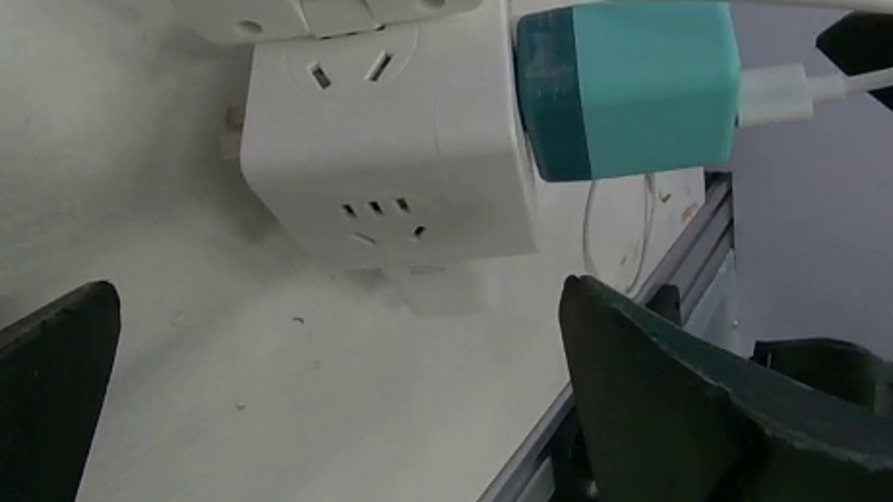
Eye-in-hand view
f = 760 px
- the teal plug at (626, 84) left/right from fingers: 6.1 centimetres to the right.
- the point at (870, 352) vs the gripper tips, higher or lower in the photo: Lower.
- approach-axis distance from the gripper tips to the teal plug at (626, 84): 4.0 centimetres.
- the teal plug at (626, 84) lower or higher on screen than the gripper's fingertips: Higher.
